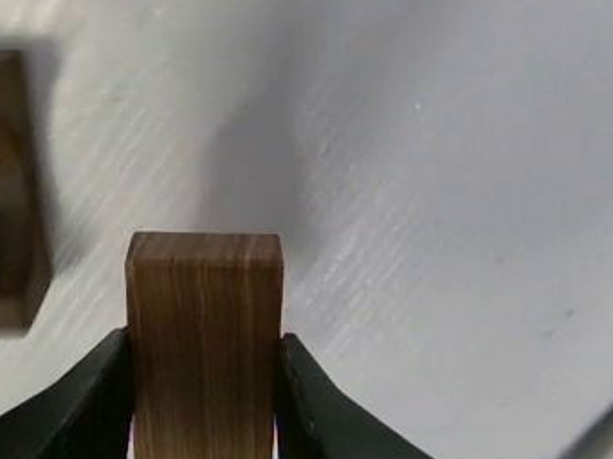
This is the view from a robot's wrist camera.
camera range to point column 301, row 211 (meters) ... 0.179
point column 31, row 17–point column 487, row 207 distance (meters) ... 0.119
point column 300, row 6 depth (from camera) (meters) ... 0.160
estimated depth of point column 31, row 17 (meters) ... 0.153
sensor-to-point column 89, row 155 distance (meters) ... 0.167
straight-line distance point column 300, row 6 to point column 514, row 404 (meters) ... 0.128
